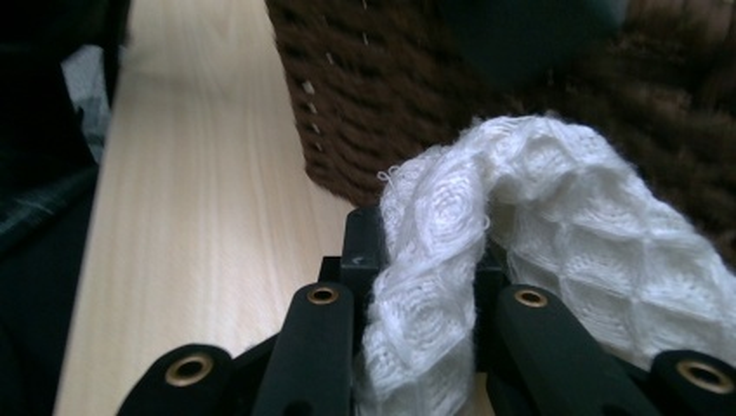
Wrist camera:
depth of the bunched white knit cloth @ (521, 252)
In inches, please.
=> I'd say 3.6 in.
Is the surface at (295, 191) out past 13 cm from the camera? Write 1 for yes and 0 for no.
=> 1
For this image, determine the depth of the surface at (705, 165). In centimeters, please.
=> Approximately 7.1 cm.
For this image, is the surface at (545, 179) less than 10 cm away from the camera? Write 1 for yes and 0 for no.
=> 1
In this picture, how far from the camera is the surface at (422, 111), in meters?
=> 0.105 m from the camera.
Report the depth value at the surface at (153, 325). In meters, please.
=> Approximately 0.155 m.
